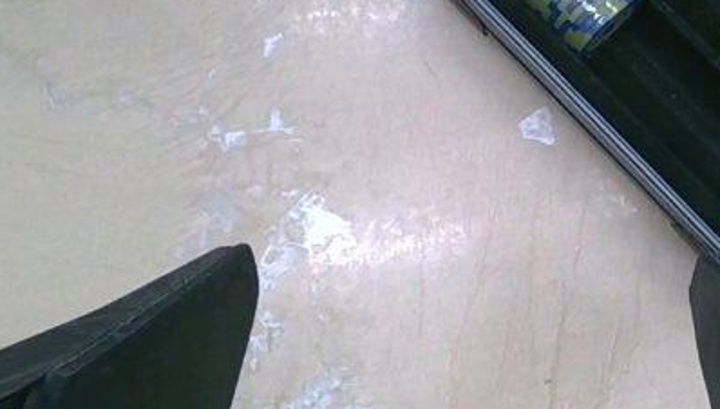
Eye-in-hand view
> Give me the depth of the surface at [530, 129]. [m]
0.351 metres from the camera.
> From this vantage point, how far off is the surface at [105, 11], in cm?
Looks like 40.5 centimetres.
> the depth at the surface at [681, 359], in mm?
That's 331 millimetres.
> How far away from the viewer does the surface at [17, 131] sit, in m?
Somewhere near 0.413 metres.
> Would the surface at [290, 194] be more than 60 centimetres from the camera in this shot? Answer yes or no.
No.
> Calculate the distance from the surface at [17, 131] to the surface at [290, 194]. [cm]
It's about 14.0 centimetres.
